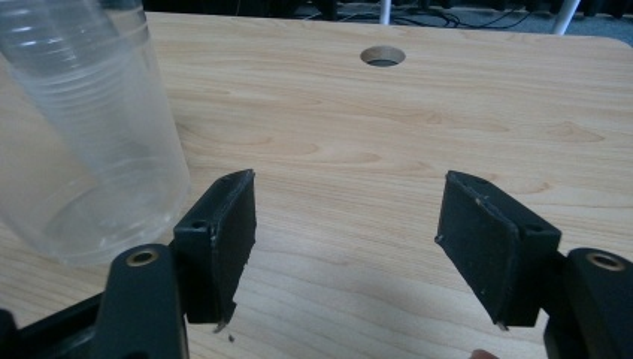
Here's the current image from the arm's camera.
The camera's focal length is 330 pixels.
(1) Determine whether the spot at pixel (445, 262) or the spot at pixel (293, 132) is closer to the camera.
[A] the spot at pixel (445, 262) [B] the spot at pixel (293, 132)
Solution: A
(2) What's the depth of the spot at pixel (399, 301) in this frame?
[A] 12.0 centimeters [B] 37.8 centimeters [C] 25.7 centimeters [D] 17.5 centimeters
Solution: D
(3) Out of the spot at pixel (481, 127) and the spot at pixel (178, 80), which one is the farther away?
[A] the spot at pixel (481, 127) [B] the spot at pixel (178, 80)
Solution: B
(4) Which is closest to the camera between the spot at pixel (327, 181) and the spot at pixel (356, 278)?
[A] the spot at pixel (356, 278) [B] the spot at pixel (327, 181)
Solution: A
(5) The spot at pixel (445, 262) and the spot at pixel (178, 80): distance?
[A] 32.7 centimeters [B] 57.1 centimeters [C] 99.9 centimeters
Solution: A
(6) What is the distance between the spot at pixel (399, 301) and the spot at pixel (293, 132), measured point to point?
[A] 16.3 centimeters [B] 10.7 centimeters
Solution: A
